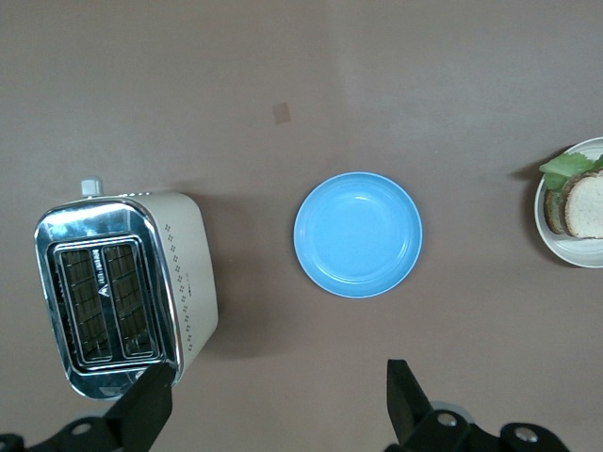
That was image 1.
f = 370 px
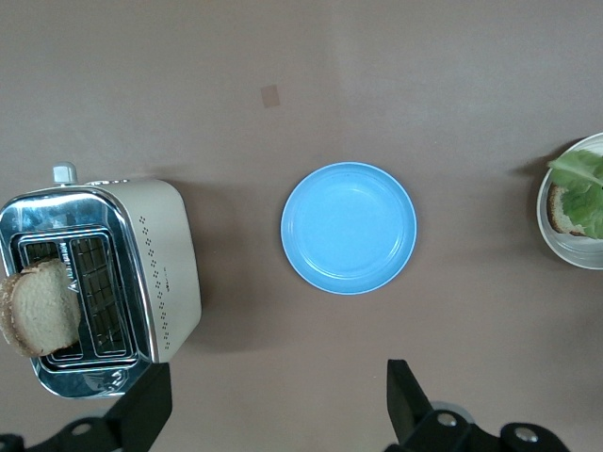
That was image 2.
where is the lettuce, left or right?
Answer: right
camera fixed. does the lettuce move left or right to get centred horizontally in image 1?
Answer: left
